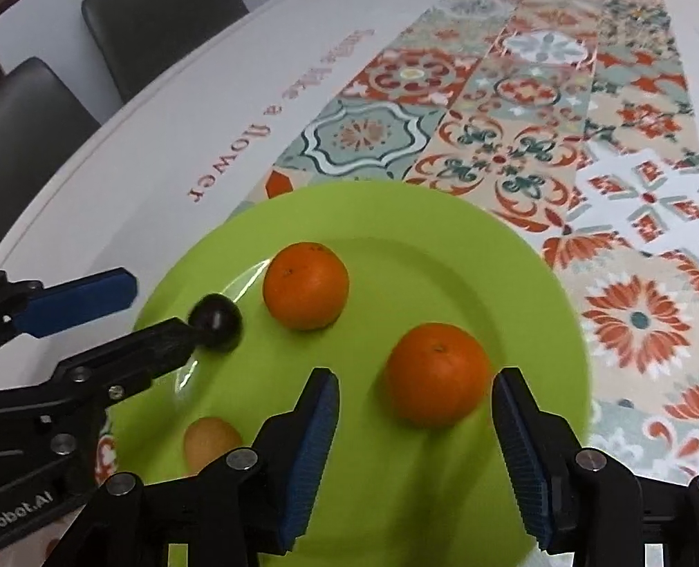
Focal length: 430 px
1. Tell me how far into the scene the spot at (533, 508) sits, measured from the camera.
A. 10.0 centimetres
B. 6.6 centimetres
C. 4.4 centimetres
B
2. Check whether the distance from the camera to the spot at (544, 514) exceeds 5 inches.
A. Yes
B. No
B
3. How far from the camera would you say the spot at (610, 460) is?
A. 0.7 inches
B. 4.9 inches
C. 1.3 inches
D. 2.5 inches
D
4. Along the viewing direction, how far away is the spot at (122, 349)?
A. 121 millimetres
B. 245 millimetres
A
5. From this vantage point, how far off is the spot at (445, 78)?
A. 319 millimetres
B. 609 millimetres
A
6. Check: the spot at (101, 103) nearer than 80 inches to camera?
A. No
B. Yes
B
